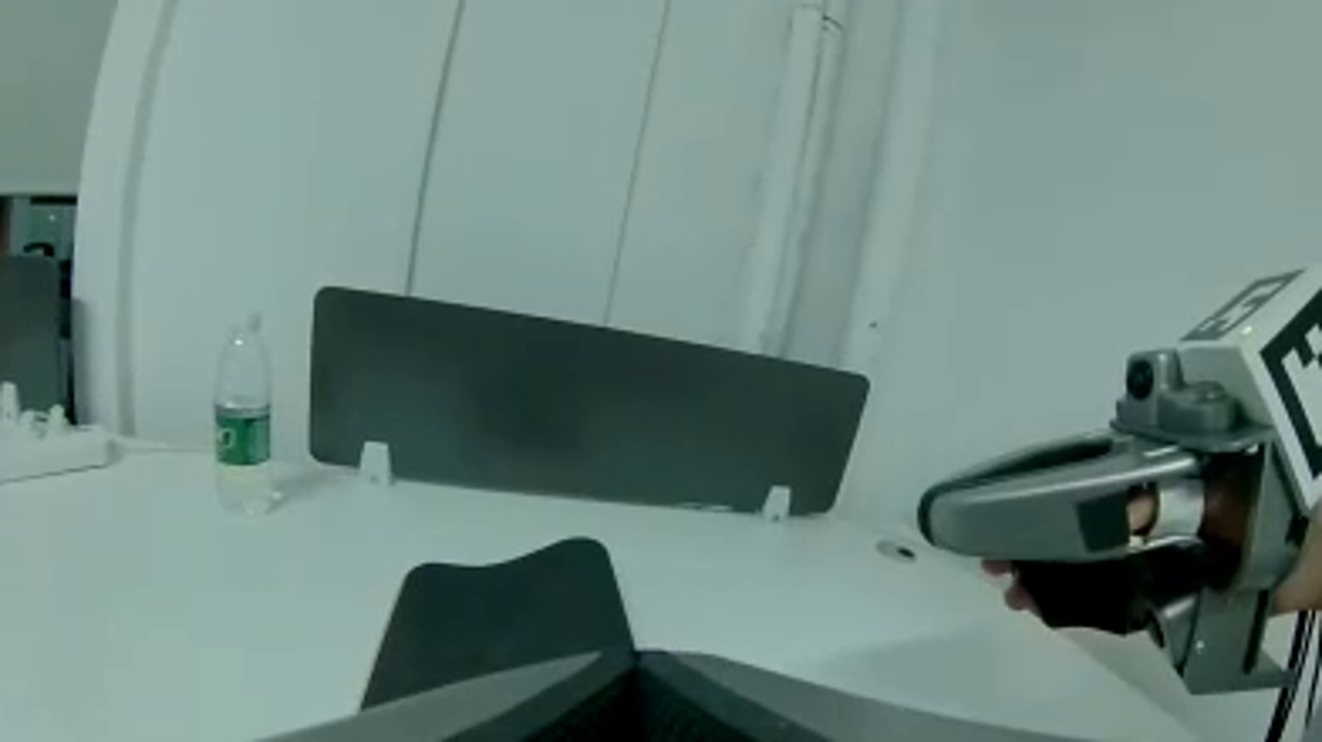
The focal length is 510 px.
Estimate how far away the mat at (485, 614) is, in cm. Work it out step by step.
Real size ≈ 21.0 cm
Edges: (381, 639), (615, 585)
Size in pixels = √((615 − 381)² + (639 − 585)²) = 240 px
Distance from the camera = focal length × real size / size in pixels = 510 × 21.0 / 240 = 44.6 cm
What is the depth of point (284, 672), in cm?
31.3
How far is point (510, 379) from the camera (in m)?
0.642
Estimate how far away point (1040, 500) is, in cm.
15.1
